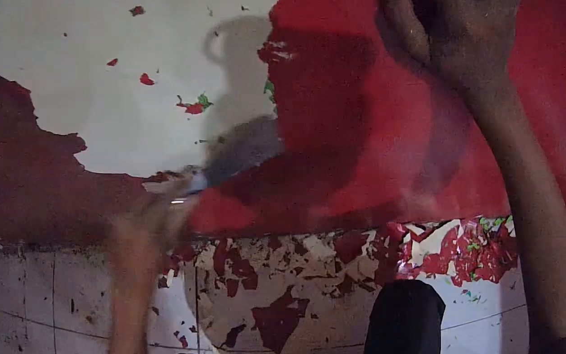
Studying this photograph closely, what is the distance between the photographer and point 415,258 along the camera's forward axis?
2.217 ft

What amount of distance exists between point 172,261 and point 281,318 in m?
0.345

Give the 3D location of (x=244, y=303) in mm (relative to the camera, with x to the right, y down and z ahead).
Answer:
(-100, 334, 679)

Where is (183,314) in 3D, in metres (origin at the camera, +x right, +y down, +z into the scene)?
(-0.272, 0.374, 0.663)

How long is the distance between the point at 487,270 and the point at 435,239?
239 millimetres

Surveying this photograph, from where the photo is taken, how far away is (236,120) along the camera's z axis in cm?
26.8

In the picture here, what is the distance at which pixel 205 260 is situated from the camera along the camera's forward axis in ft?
2.369

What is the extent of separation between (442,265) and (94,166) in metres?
0.853

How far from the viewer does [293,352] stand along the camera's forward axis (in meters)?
0.619

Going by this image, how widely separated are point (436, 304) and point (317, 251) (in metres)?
0.357

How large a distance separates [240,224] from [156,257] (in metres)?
0.490

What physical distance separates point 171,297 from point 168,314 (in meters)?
0.053

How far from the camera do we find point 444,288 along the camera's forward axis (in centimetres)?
66.6

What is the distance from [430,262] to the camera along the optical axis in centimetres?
68.6

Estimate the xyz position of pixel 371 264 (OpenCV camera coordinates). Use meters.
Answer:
(0.240, 0.226, 0.696)

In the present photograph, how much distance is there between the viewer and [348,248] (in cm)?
71.7

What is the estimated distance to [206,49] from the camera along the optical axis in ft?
0.585

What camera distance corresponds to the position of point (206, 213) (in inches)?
29.44
